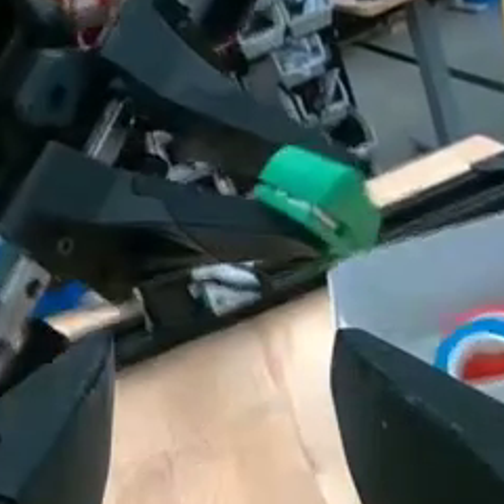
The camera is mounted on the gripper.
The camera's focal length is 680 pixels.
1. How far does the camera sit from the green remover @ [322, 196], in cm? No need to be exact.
15 centimetres
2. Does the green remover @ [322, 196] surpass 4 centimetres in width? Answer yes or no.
no
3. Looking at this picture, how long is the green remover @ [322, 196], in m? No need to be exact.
0.03 metres
